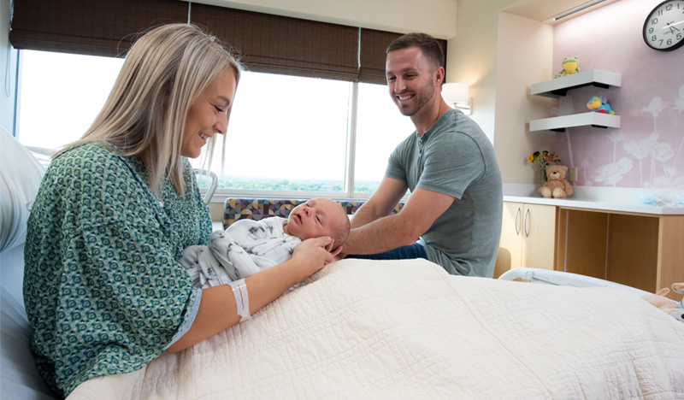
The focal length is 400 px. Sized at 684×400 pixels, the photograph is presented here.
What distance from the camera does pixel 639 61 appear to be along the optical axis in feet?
10.2

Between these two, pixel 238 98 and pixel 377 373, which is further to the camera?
pixel 238 98

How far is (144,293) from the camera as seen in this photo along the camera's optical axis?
0.71 metres

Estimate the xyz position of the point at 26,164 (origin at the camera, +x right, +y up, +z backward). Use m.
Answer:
(-0.81, 0.09, -1.03)

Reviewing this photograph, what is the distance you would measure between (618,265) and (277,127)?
3.21m

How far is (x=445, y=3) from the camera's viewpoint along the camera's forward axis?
416 centimetres

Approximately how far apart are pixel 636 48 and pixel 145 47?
364 cm

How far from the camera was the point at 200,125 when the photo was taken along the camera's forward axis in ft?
3.05

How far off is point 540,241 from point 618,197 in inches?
29.9

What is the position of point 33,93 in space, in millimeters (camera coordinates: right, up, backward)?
(-2523, 871, -3260)

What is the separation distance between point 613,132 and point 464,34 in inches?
67.2

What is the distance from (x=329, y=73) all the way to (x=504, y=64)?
1.66 m

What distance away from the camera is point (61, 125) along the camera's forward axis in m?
3.31

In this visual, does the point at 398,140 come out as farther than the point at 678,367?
Yes

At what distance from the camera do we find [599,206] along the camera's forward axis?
106 inches

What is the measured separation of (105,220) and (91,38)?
10.9 ft

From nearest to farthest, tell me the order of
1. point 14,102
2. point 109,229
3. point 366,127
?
point 109,229 → point 14,102 → point 366,127

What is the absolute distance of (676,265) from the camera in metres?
2.38

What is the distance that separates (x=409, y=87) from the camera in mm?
1800

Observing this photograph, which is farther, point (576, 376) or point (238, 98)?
point (238, 98)

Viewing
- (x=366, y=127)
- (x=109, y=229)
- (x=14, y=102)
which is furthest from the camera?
(x=366, y=127)

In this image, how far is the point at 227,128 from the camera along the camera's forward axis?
104 centimetres

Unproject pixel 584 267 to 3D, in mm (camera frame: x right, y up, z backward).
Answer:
(1939, -537, -3186)
